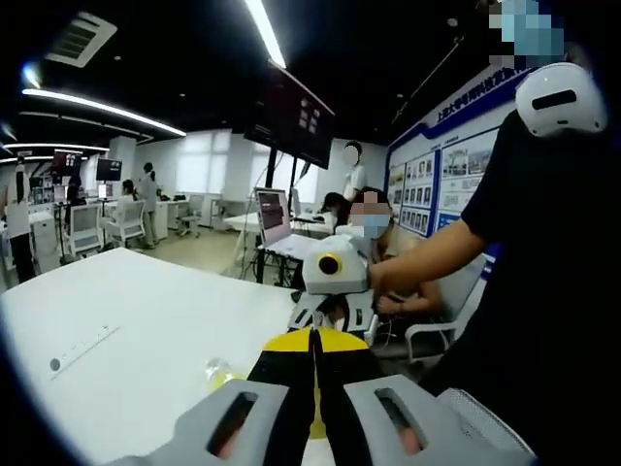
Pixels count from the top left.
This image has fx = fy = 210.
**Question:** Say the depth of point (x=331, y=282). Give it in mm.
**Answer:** 230 mm

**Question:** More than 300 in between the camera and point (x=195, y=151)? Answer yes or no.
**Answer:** No

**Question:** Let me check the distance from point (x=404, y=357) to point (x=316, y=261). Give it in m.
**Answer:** 0.925 m

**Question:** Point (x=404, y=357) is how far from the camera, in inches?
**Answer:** 31.6 in

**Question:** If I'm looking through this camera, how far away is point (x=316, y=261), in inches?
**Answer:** 8.9 in

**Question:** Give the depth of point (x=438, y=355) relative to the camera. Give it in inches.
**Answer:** 32.7 in

